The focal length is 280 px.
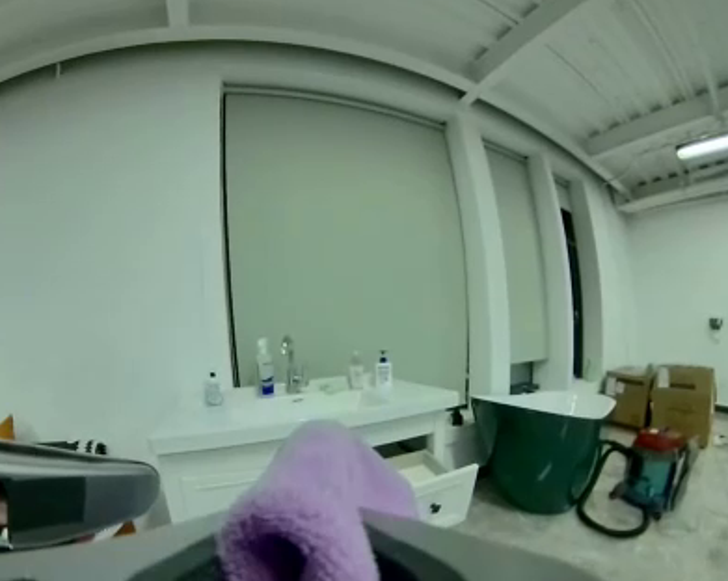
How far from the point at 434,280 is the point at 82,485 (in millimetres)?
1927

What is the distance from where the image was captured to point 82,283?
836mm

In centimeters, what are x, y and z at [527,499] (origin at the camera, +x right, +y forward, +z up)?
(96.2, 119.7, -106.1)

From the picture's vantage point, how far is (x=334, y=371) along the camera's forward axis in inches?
57.96

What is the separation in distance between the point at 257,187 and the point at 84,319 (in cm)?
105.7

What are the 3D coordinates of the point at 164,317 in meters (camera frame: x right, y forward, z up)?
(-0.810, 0.973, -0.077)

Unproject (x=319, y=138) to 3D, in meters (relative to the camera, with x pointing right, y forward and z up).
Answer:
(-0.236, 1.651, 0.918)

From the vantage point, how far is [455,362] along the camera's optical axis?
1.907 metres

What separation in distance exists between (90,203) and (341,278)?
1.290 meters

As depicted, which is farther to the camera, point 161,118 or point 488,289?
point 488,289

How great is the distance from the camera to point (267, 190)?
1450 millimetres

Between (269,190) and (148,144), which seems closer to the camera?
(148,144)

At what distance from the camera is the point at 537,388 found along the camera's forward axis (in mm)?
2439

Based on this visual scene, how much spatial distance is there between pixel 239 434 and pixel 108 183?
124.5 cm

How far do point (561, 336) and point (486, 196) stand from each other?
138.6 cm

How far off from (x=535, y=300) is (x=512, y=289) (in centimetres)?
34.9

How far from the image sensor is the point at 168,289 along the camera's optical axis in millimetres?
1000

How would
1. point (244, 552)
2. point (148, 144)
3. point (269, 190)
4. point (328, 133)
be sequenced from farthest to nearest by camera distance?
1. point (328, 133)
2. point (269, 190)
3. point (148, 144)
4. point (244, 552)

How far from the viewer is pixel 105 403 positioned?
2.582ft

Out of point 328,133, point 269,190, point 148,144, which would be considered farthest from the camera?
point 328,133

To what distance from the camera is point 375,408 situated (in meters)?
0.798

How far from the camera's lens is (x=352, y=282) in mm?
1598
